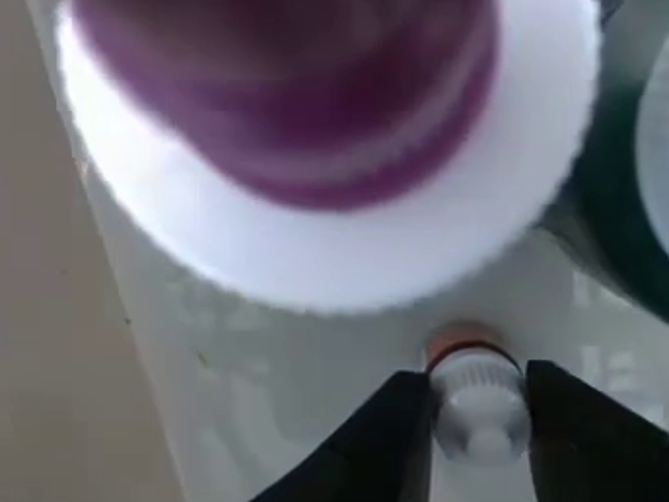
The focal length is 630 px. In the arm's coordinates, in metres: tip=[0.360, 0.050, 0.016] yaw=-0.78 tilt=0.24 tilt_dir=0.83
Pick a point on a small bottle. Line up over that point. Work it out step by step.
Small bottle: pixel (471, 392)
Spot straight below the gripper: (481, 389)
Gap right in the image ≈ -0.003 m
Gap up in the image ≈ 0.003 m
Image right, in the arm's axes = (cos(yaw), sin(yaw)) = (cos(-0.78), sin(-0.78)) = (0.711, -0.703)
Image up, in the arm's axes = (-sin(yaw), cos(yaw)) = (0.703, 0.711)
Move = gap right · image right + gap up · image up = -0.003 · (0.711, -0.703) + 0.003 · (0.703, 0.711) = (0.000, 0.004) m
Goal = tip + move = (0.360, 0.050) + (0.000, 0.004) = (0.360, 0.054) m
Distance to move = √(0.000² + 0.004²) = 0.004 m
Already lined up (within 0.02 m)? 0.004 < 0.02, so yes
